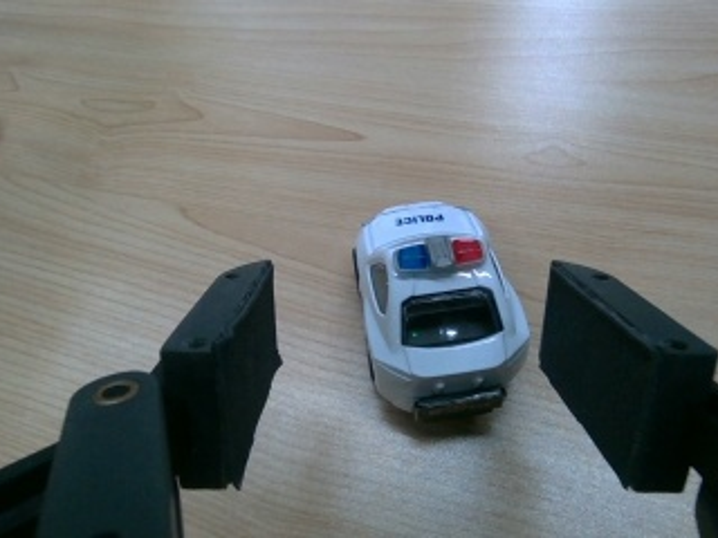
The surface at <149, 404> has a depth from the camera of 6.5 cm.
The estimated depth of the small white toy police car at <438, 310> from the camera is 11.6 cm.
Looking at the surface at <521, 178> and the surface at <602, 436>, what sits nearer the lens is the surface at <602, 436>.
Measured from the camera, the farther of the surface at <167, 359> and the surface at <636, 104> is the surface at <636, 104>.
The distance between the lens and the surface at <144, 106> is 21.7 cm.
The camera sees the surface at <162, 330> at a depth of 15.4 cm.
